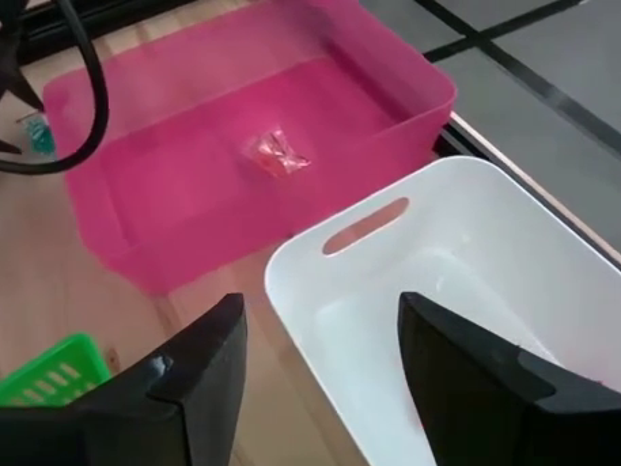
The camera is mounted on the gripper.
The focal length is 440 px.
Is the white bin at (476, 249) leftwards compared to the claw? nope
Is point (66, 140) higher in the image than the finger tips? yep
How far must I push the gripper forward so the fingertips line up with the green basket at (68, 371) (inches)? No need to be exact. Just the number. 4
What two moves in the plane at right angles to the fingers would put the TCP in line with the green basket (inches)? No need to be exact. 5 to the left and 4 down
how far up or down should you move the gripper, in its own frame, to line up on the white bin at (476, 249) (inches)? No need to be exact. 2 down
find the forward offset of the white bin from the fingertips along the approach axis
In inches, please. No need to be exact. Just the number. 6
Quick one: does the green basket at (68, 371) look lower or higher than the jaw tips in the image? lower
